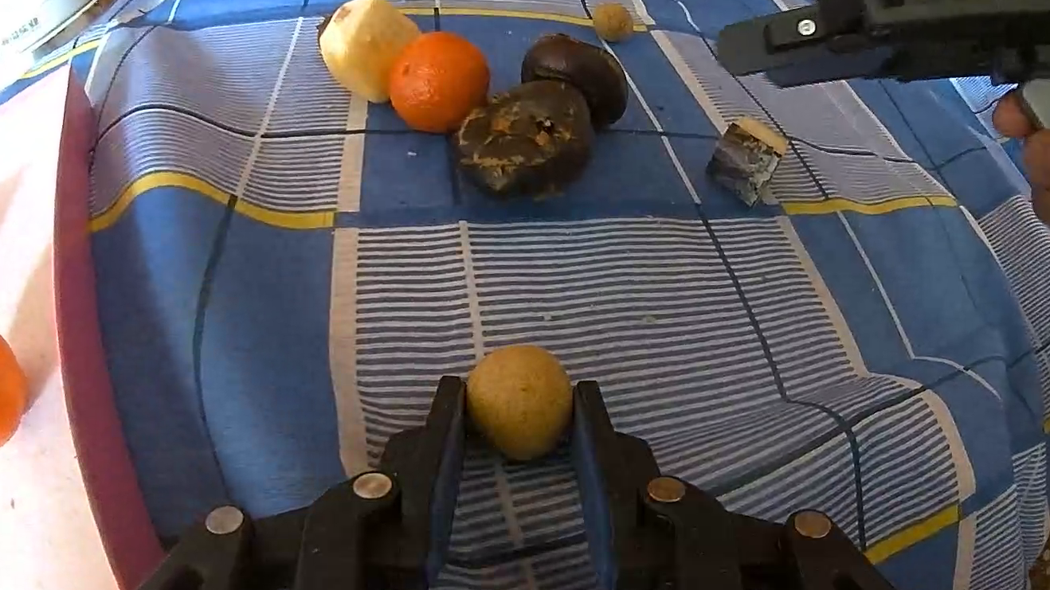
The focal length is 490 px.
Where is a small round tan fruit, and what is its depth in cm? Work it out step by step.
Pixel: (521, 388)
Opposite edges: (482, 359), (560, 437)
Size in the image = √((560 − 482)² + (437 − 359)²) = 110 px
Actual size ≈ 2.5 cm
Distance from the camera = focal length × actual size / size in the image = 490 × 2.5 / 110 = 11.1 cm
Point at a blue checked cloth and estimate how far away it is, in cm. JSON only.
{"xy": [875, 345], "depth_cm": 15.3}
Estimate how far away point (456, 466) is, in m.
0.094
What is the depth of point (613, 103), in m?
0.184
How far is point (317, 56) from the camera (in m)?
0.214
